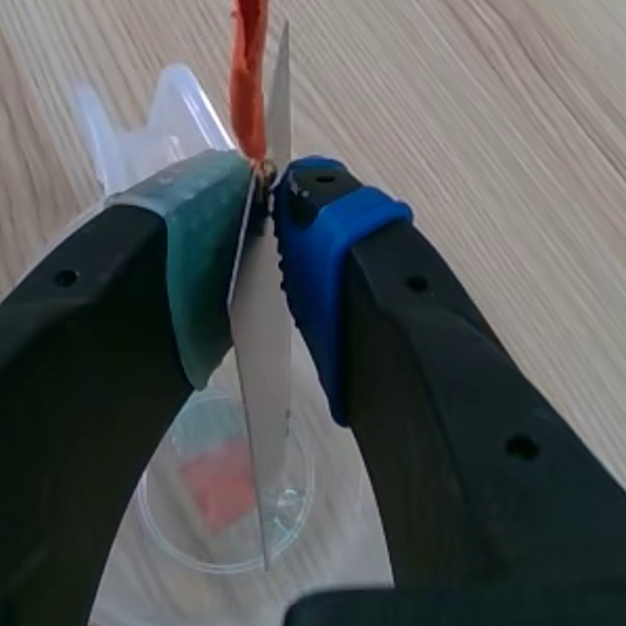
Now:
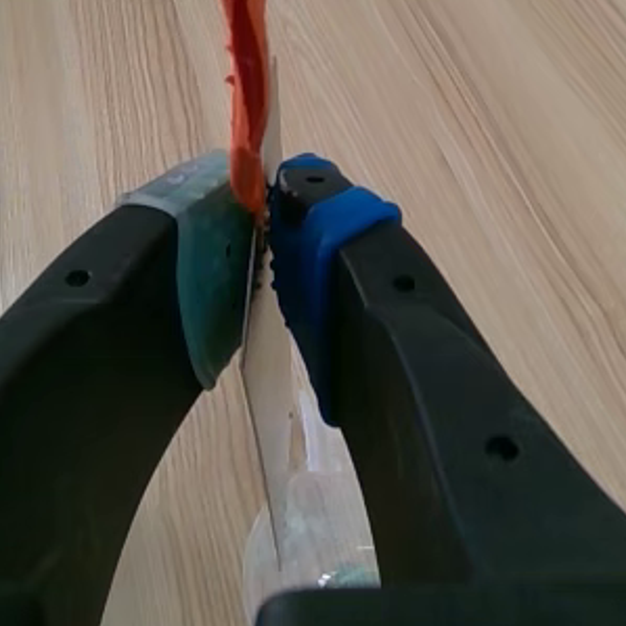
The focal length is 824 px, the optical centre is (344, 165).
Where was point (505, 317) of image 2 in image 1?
[377, 30]
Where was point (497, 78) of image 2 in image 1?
out of view
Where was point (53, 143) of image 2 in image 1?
out of view
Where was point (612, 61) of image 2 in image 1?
out of view
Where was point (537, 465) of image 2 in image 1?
on the gripper
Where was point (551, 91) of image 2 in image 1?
out of view
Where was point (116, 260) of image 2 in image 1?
on the gripper
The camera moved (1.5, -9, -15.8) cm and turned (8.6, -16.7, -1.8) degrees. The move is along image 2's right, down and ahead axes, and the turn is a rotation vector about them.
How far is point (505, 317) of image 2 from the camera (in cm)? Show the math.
Match in image 1: (377, 30)
Lens distortion: small
Corrected for the turn = (377, 30) rotated by (-8.6, 16.7, 1.8) degrees = (628, 157)
Disparity in y = 157 - 317 = -160 px
Pixels from centre = 157 - 165 = -8 px
Depth = (focal length · move down - pixels from centre · move ahead) / disparity = (824 · (-9) - (-8) · (-15.8)) / (-160) = (-7416 - 126.4) / (-160) = -7542.4 / (-160) = 47.1 cm
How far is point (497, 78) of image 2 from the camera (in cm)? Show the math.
Match in image 1: out of view, so can't triangulate
Depth ≈ 59.4 cm
